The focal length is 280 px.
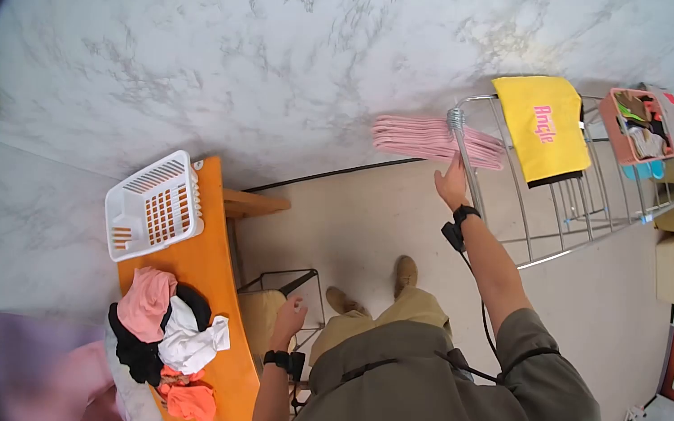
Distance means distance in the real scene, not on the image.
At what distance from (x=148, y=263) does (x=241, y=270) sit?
0.594 meters

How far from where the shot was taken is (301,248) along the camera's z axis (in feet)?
4.738

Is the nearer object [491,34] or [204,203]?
[491,34]

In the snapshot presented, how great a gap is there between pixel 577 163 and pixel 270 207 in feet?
4.309

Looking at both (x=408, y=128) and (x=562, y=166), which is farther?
(x=408, y=128)

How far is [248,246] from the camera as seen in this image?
1436mm

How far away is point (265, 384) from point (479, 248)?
47.1 centimetres

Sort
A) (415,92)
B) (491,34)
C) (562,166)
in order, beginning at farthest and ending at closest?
(415,92) > (562,166) > (491,34)

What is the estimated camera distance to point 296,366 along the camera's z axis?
520 mm

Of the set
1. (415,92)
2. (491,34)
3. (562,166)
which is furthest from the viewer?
(415,92)

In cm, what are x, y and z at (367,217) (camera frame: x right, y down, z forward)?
(15.4, 3.4, 140.5)

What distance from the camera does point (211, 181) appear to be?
30.72 inches

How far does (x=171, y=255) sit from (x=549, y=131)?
1.153 m

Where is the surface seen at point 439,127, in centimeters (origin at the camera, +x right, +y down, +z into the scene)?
(26.9, -22.2, 67.3)

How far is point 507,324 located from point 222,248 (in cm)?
72.4

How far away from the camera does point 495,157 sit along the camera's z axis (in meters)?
0.724

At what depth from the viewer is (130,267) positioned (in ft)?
2.584

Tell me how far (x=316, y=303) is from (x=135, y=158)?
1.072 meters

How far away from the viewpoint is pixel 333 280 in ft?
4.700

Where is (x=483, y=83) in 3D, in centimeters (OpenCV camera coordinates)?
(42.9, -38.5, 67.8)

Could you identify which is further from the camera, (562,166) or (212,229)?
(212,229)

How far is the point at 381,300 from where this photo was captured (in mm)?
1397

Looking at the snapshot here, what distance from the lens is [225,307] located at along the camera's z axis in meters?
0.735
